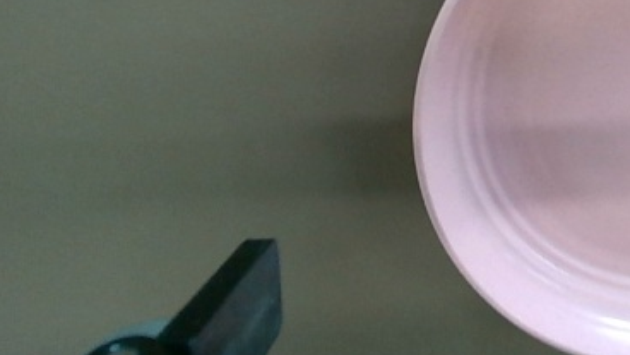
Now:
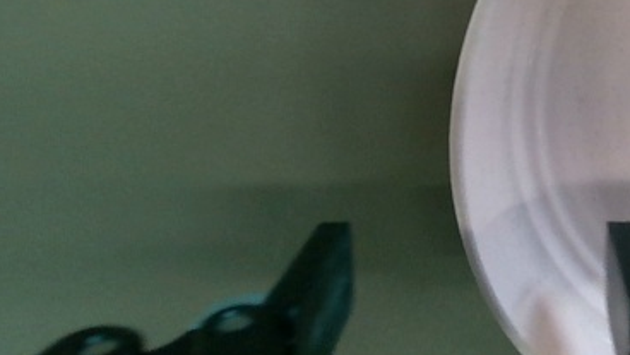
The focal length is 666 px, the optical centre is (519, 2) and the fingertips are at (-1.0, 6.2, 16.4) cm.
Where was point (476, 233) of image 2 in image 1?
[427, 171]
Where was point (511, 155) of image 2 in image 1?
[452, 115]
